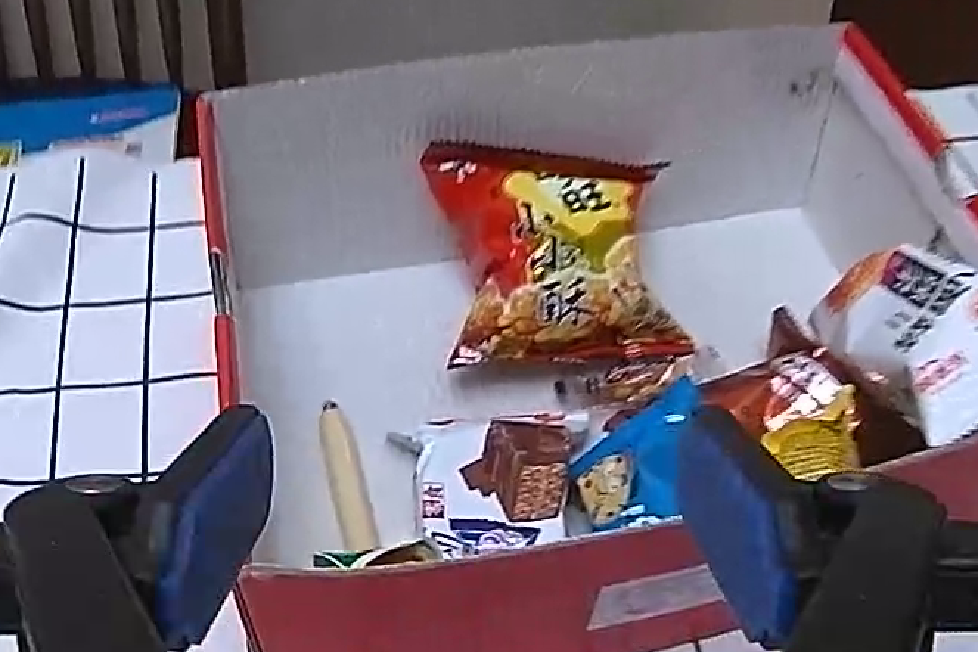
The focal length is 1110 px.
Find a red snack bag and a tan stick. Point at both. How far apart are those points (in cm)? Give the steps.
Red snack bag: pixel (556, 257), depth ≈ 42.1 cm
Tan stick: pixel (348, 481), depth ≈ 39.5 cm
Difference across the image ≈ 11.3 cm
Depth difference = 42.1 - 39.5 = 2.6 cm
Straight-line distance = √(difference across the image² + depth difference²) = √(11.3² + 2.6²) = 11.6 cm
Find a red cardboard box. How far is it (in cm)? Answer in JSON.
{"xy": [576, 605], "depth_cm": 30.3}
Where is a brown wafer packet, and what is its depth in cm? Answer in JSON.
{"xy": [496, 465], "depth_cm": 37.8}
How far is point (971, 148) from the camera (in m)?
0.563
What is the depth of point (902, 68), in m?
1.955
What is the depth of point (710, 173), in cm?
49.3
